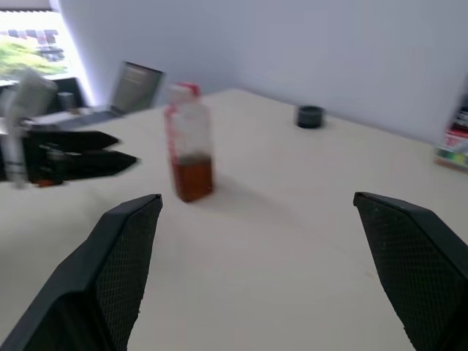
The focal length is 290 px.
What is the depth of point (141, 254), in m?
0.081
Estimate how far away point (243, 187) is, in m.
0.454
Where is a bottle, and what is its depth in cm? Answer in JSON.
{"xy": [186, 116], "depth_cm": 34.5}
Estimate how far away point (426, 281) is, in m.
0.066
